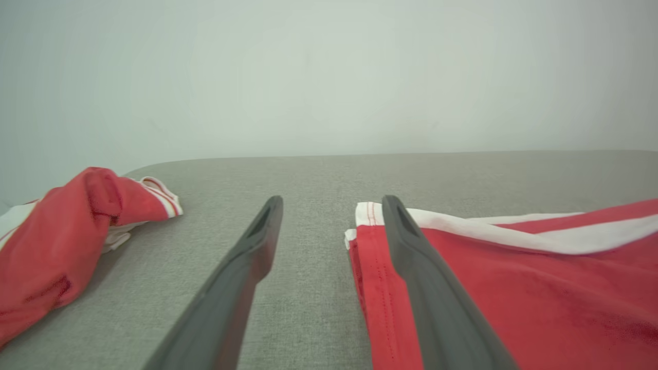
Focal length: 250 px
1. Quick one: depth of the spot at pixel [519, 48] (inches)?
18.3 in.
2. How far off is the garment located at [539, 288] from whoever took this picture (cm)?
17.1 cm.
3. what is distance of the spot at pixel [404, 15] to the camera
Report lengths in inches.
17.0 in.
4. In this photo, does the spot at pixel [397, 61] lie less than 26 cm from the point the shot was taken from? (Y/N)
N.
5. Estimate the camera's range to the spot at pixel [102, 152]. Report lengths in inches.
21.2 in.
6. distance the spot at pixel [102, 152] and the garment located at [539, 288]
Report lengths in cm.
77.0 cm.
